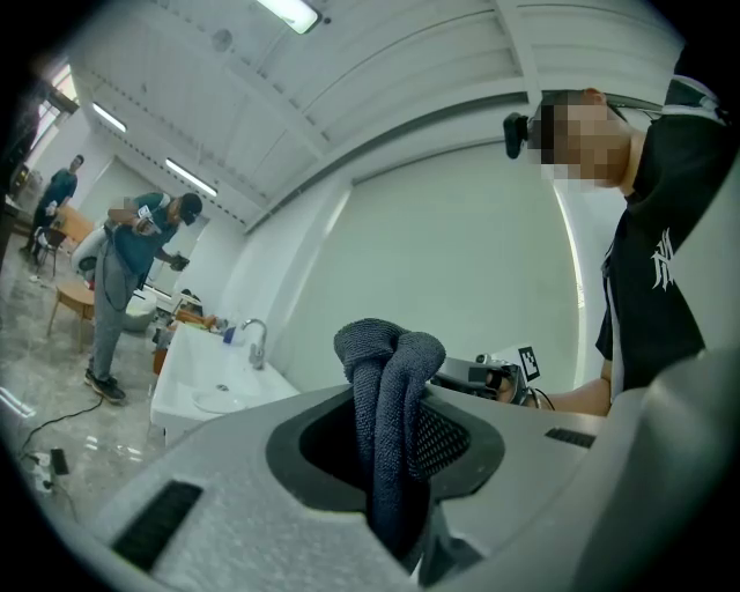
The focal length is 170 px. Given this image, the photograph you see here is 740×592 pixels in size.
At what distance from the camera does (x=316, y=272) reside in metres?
1.299

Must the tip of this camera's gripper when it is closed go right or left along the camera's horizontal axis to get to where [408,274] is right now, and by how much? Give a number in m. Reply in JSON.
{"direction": "right", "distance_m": 0.159}

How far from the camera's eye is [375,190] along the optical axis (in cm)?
137.9

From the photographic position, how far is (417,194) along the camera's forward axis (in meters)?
1.060

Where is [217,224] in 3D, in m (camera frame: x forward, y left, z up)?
(3.354, 3.952, 1.804)

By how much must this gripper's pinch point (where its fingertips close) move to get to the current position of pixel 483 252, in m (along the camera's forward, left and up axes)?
(0.559, -0.463, 0.241)

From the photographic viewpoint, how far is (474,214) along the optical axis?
768mm

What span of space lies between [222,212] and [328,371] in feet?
16.946

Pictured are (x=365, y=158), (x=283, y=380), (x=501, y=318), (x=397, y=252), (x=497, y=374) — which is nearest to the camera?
(x=497, y=374)

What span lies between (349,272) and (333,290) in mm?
156

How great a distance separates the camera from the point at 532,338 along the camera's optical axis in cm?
45.0

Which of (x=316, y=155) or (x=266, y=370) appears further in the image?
(x=316, y=155)

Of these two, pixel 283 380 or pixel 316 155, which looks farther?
pixel 316 155

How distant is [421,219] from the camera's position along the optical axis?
0.949 metres

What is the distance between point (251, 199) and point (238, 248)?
1826 millimetres

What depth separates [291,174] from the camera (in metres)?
2.088

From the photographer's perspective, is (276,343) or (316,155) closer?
(276,343)

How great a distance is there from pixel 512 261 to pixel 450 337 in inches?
15.61

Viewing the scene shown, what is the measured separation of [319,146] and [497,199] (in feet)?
5.938

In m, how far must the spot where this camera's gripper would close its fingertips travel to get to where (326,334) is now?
0.908

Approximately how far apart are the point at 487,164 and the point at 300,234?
1506 mm

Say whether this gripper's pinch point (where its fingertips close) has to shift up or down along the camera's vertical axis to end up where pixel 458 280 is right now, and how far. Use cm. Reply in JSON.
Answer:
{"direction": "up", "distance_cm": 11.9}

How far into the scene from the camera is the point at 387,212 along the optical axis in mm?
1143

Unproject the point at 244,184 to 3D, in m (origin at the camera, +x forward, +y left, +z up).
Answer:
(2.363, 2.307, 1.990)

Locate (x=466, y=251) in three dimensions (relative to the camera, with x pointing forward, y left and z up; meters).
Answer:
(0.716, -0.412, 0.200)

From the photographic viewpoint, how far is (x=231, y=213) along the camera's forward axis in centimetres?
352.9

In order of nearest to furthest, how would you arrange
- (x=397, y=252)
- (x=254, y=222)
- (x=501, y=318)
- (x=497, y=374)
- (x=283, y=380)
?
(x=497, y=374) < (x=501, y=318) < (x=283, y=380) < (x=397, y=252) < (x=254, y=222)
